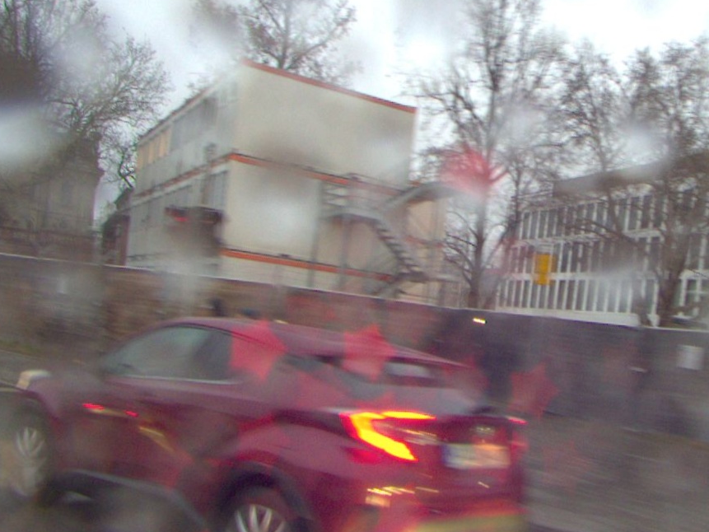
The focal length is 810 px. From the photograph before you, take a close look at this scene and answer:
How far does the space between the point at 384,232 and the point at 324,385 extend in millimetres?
23751

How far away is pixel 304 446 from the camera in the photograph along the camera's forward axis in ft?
13.7

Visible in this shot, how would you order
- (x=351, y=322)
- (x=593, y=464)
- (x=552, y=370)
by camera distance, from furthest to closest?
(x=351, y=322) → (x=552, y=370) → (x=593, y=464)

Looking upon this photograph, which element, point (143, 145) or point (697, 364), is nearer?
point (697, 364)

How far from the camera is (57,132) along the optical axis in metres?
36.6

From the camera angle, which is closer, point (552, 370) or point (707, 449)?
point (707, 449)

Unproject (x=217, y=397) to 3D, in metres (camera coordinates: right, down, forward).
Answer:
(-0.76, 0.73, 4.78)

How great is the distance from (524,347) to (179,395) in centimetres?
1446

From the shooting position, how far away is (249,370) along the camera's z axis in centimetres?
477

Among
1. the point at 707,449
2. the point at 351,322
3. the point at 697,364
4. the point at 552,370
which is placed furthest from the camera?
the point at 351,322

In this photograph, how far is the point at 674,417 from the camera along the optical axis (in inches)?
592

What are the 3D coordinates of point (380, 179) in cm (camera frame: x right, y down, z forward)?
(97, -277, 2802)

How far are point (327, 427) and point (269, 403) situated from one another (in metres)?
0.49

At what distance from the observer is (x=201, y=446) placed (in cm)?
465

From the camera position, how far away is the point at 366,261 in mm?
27750

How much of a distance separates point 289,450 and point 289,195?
2281 centimetres

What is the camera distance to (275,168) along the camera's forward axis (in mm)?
26601

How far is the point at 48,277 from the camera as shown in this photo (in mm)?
20306

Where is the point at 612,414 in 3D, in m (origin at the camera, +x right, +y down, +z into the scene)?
(5.33, 2.94, 16.12)

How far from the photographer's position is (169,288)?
60.2 feet

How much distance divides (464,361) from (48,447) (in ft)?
49.2

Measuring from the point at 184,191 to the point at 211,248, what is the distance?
18.9 meters

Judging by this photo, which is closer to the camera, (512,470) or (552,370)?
(512,470)
